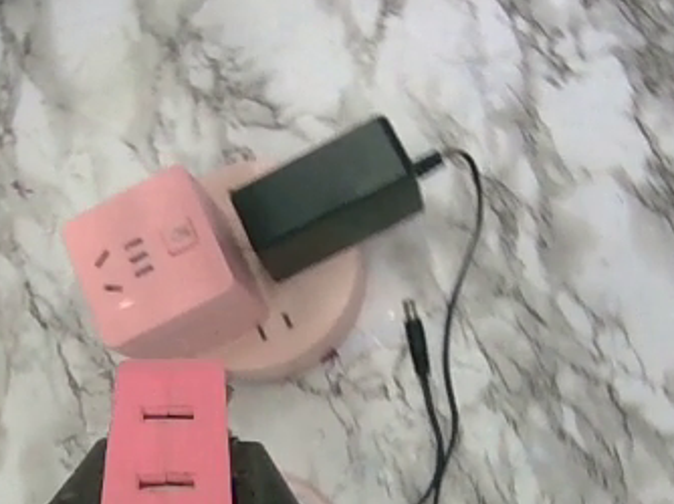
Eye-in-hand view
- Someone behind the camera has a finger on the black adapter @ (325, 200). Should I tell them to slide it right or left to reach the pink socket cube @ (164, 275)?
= left
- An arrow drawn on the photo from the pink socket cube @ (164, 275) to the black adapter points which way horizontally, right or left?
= right
